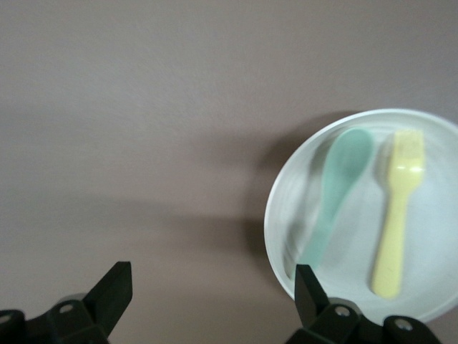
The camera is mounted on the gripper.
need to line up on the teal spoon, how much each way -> 4.4 in to the right, 2.8 in up
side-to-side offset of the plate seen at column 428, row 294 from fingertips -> 7.9 in to the right
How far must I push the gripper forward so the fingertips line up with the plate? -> About 3.8 in
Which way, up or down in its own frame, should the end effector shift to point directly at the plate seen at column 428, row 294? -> Down
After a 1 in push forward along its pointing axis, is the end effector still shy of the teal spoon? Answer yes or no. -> Yes
